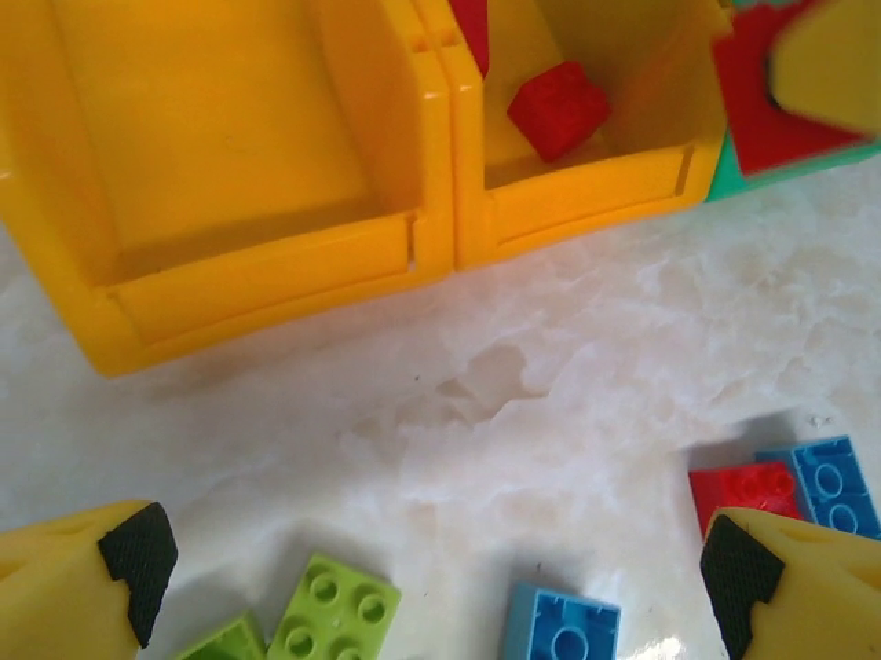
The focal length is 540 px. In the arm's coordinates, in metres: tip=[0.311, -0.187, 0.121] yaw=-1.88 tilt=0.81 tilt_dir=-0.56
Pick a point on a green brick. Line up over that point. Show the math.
Green brick: at (335, 605)
Spot straight below the gripper: (357, 522)
Offset right in the image: about -0.008 m
Offset up in the image: about -0.025 m
Image right, in the arm's axes = (cos(yaw), sin(yaw)) = (cos(-1.88), sin(-1.88)) = (-0.304, -0.953)
Image up, in the arm's axes = (-sin(yaw), cos(yaw)) = (0.953, -0.304)
Move = offset right * image right + offset up * image up = -0.008 * (-0.304, -0.953) + (-0.025) * (0.953, -0.304) = (-0.021, 0.015) m
New position = tip + move = (0.311, -0.187) + (-0.021, 0.015) = (0.290, -0.172) m
Distance to move = sqrt((-0.021)^2 + 0.015^2) = 0.026 m
Lined up already (within 0.02 m)? 0.026 >= 0.02, so no
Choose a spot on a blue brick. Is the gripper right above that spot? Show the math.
Blue brick: at (558, 626)
Spot straight below the gripper: (357, 522)
Offset right in the image: about 0.065 m
Offset up in the image: about -0.033 m
Image right, in the arm's axes = (cos(yaw), sin(yaw)) = (cos(-1.88), sin(-1.88)) = (-0.304, -0.953)
Image up, in the arm's axes = (-sin(yaw), cos(yaw)) = (0.953, -0.304)
Move = offset right * image right + offset up * image up = 0.065 * (-0.304, -0.953) + (-0.033) * (0.953, -0.304) = (-0.051, -0.052) m
New position = tip + move = (0.311, -0.187) + (-0.051, -0.052) = (0.260, -0.239) m
Distance to move = sqrt((-0.051)^2 + (-0.052)^2) = 0.073 m
Lined up (within 0.02 m)? 0.073 >= 0.02, so no
